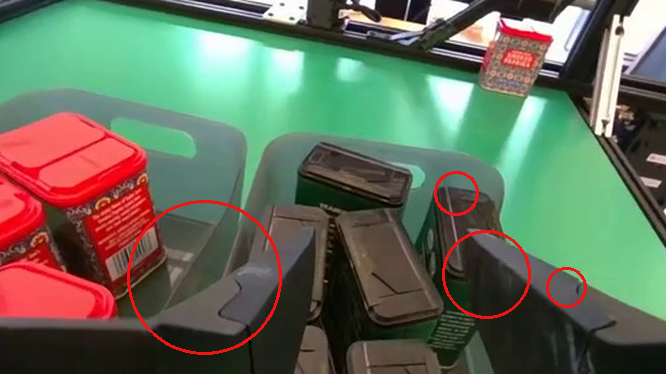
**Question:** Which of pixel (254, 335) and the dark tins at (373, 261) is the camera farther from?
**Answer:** dark tins at (373, 261)

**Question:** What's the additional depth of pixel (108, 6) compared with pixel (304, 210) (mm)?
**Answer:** 385

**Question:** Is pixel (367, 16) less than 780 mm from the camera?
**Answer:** Yes

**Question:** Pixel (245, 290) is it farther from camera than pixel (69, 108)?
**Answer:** No

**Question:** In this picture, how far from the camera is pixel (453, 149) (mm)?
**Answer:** 394

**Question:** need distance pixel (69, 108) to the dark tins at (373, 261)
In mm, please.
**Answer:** 206

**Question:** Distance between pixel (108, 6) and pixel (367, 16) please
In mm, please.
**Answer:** 372

